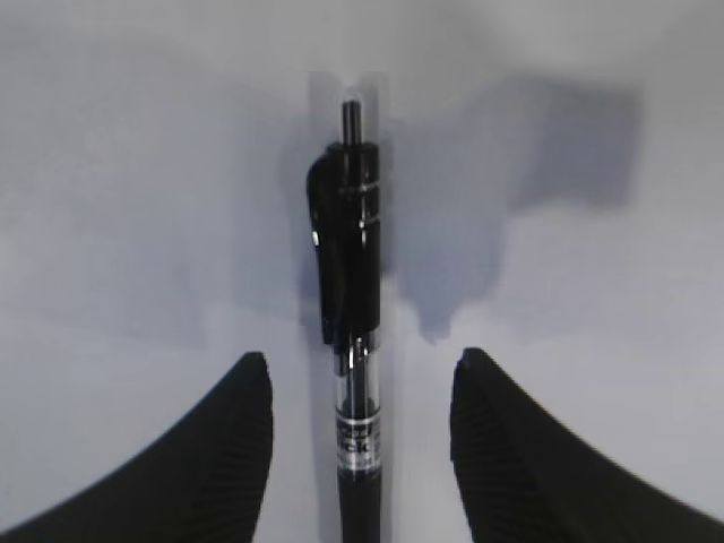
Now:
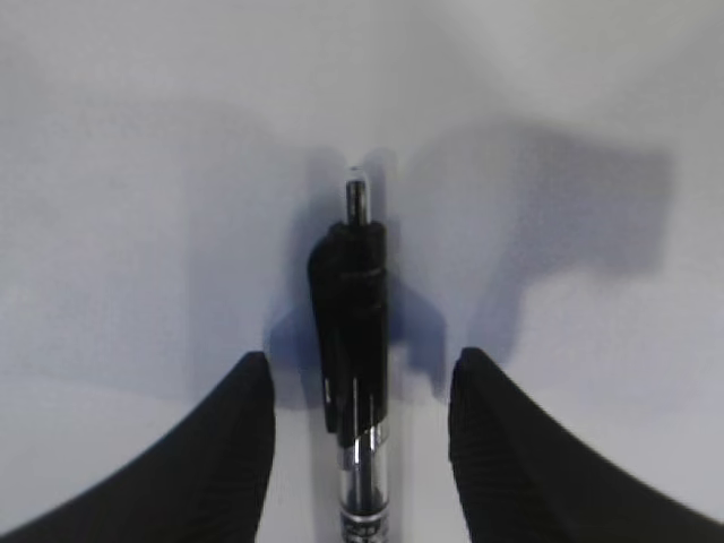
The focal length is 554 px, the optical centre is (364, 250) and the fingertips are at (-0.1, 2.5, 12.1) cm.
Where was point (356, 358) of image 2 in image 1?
[351, 269]
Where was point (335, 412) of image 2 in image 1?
[331, 326]
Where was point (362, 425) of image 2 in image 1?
[356, 333]
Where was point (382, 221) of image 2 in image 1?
[375, 140]
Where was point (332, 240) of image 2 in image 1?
[329, 157]
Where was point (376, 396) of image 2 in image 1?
[369, 306]
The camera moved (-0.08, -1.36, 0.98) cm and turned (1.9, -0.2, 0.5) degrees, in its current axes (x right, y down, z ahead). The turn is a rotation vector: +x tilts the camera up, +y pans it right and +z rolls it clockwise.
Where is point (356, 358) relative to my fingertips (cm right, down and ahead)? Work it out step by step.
Same point in image 1: (351, 269)
Lens distortion: small
With the camera's turn undone = (351, 269) rotated by (-1.9, 0.2, -0.5) degrees = (353, 288)
Parallax in y = 288 - 358 = -70 px
Pixels from centre = 288 - 250 = 38 px
Depth = (focal length * move down - pixels from centre * move ahead) / parallax = (554 * (-1.36) - 38 * 0.98) / (-70) = (-753.44 - 37.24) / (-70) = -790.68 / (-70) = 11.3 cm
Right of the camera = (x - centre x) * depth / focal length = (356 - 364) * 11.3 / 554 = -0.2 cm
Down from the camera = (y - centre y) * depth / focal length = (358 - 250) * 11.3 / 554 = 2.2 cm
Offset = (right, down, depth) - fingertips = (-0.2, 2.2, 11.3) - (-0.1, 2.5, 12.1) = (-0.1, -0.3, -0.8) cm
Between the fingers? yes
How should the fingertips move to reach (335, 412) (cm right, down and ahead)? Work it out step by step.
Same point in image 1: (331, 326)
Lens distortion: small
With the camera's turn undone = (331, 326) rotated by (-1.9, 0.2, -0.5) degrees = (334, 345)
Parallax in y = 345 - 412 = -67 px
Pixels from centre = 345 - 250 = 95 px
Depth = (focal length * move down - pixels from centre * move ahead) / parallax = (554 * (-1.36) - 95 * 0.98) / (-67) = (-753.44 - 93.1) / (-67) = -846.54 / (-67) = 12.6 cm
Right of the camera = (x - centre x) * depth / focal length = (335 - 364) * 12.6 / 554 = -0.7 cm
Down from the camera = (y - centre y) * depth / focal length = (412 - 250) * 12.6 / 554 = 3.7 cm
Offset = (right, down, depth) - fingertips = (-0.7, 3.7, 12.6) - (-0.1, 2.5, 12.1) = (-0.6, 1.2, 0.5) cm
Between the fingers? maybe
